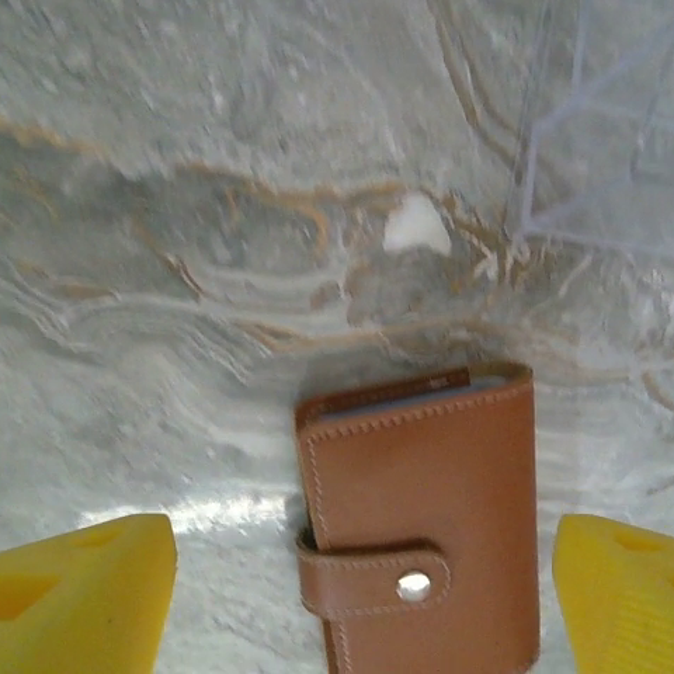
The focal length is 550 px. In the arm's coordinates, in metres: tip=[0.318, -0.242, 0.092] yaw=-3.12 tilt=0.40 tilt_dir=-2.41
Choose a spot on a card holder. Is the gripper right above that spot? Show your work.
Card holder: pixel (416, 551)
Going straight down, the gripper lands at: (293, 422)
Error right in the picture ≈ 0.033 m
Error up in the picture ≈ -0.041 m
Picture right, in the arm's axes = (cos(yaw), sin(yaw)) = (cos(-3.12), sin(-3.12)) = (-1.000, -0.022)
Picture up, in the arm's axes = (-sin(yaw), cos(yaw)) = (0.022, -1.000)
Move = error right × picture right + error up × picture up = 0.033 × (-1.000, -0.022) + (-0.041) × (0.022, -1.000) = (-0.034, 0.040) m
Target = tip + move = (0.318, -0.242) + (-0.034, 0.040) = (0.284, -0.202) m
Distance to move = √((-0.034)² + 0.040²) = 0.052 m
Lined up (within 0.02 m)? 0.052 ≥ 0.02, so no
